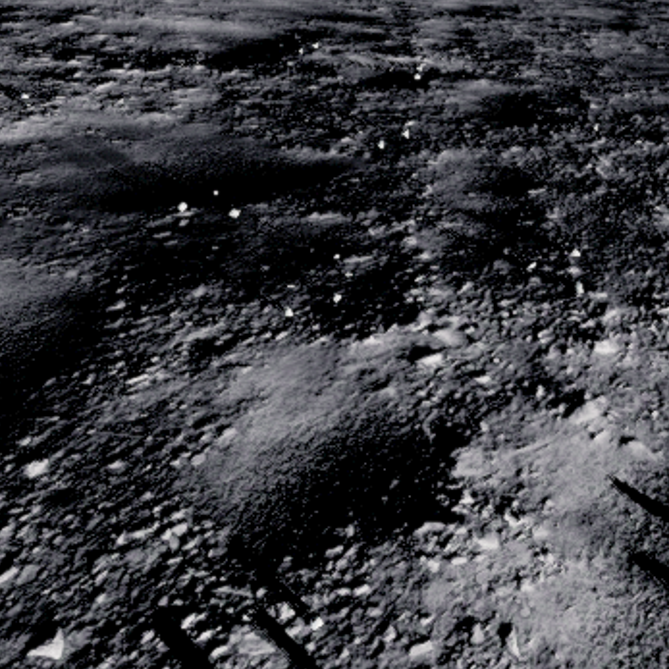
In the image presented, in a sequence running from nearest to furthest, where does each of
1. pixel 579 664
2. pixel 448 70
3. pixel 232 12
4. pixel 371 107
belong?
pixel 579 664, pixel 371 107, pixel 448 70, pixel 232 12

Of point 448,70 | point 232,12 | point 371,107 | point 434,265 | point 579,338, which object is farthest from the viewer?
point 232,12

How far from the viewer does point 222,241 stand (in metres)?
2.65

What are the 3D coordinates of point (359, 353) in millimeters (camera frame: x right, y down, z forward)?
(94, 70, 2096)

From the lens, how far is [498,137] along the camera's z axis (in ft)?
13.2

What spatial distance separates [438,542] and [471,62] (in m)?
5.23

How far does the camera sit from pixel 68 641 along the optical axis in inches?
53.0

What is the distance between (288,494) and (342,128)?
2.90m

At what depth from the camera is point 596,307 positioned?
2360 millimetres

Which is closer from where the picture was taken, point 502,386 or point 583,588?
point 583,588

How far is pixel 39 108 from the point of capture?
3.78m

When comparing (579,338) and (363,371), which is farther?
(579,338)

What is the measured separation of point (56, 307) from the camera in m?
2.24

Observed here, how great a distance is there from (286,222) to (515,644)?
79.3 inches

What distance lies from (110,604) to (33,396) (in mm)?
754

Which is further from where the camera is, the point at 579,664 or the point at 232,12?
the point at 232,12

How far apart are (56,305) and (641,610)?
6.70ft

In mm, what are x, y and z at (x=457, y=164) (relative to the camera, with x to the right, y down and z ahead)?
(730, -975, 3564)

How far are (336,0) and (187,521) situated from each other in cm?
697

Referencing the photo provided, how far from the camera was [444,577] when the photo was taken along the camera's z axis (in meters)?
1.46

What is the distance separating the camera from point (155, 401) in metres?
1.90

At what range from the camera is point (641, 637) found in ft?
4.44

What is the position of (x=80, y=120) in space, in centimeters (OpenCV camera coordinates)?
(-142, -120, 372)
